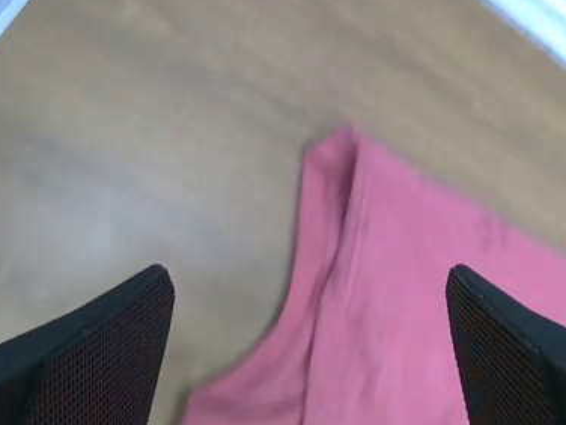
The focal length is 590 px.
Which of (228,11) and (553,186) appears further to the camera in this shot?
(553,186)

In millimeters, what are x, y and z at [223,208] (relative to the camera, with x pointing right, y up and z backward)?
(-35, 2, -353)

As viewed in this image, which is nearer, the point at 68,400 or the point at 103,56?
the point at 68,400

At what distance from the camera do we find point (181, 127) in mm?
352

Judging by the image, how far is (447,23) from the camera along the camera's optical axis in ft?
1.32

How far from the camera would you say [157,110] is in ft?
1.15

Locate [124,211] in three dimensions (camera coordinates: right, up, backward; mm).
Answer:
(-89, 0, -340)

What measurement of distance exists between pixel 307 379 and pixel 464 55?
0.798 ft

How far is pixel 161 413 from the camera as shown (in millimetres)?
334

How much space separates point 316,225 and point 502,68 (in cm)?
18.2

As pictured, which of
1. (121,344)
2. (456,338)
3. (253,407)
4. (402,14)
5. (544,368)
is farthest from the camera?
(402,14)

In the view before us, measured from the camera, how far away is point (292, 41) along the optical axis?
1.226 feet

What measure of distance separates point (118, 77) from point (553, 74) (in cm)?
30.5

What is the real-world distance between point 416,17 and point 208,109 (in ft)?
0.52

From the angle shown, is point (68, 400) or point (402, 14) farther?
point (402, 14)

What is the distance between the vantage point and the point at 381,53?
1.272ft

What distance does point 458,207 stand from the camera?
1.277 feet

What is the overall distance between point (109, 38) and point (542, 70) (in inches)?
11.82

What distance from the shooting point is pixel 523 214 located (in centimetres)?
40.2

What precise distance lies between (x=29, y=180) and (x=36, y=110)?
0.04 metres

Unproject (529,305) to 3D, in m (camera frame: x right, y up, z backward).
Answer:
(0.170, -0.064, -0.395)

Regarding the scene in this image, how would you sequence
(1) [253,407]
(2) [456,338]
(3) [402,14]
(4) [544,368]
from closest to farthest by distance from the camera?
1. (4) [544,368]
2. (2) [456,338]
3. (1) [253,407]
4. (3) [402,14]

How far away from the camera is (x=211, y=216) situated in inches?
13.81
